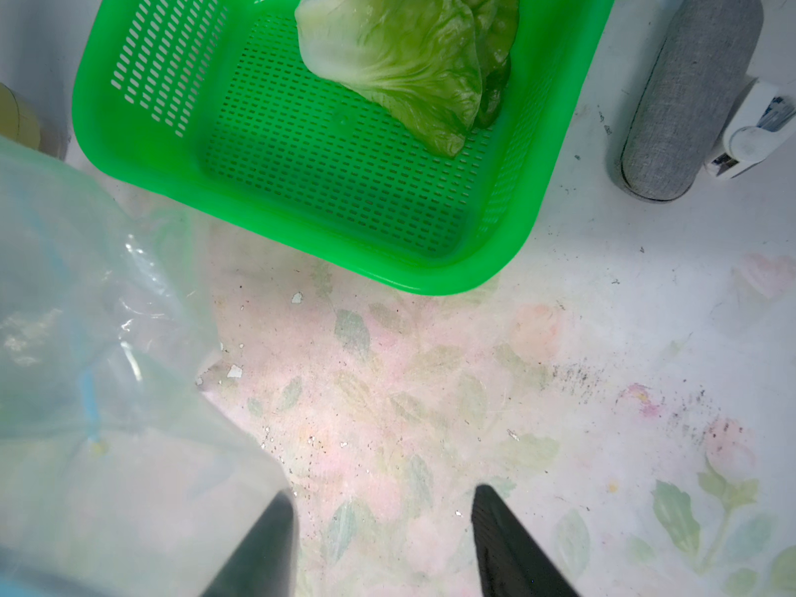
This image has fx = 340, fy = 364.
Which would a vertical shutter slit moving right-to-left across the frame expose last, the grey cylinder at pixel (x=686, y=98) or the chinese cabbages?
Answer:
The chinese cabbages.
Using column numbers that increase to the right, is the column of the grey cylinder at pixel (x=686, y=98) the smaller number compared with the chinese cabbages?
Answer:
No.
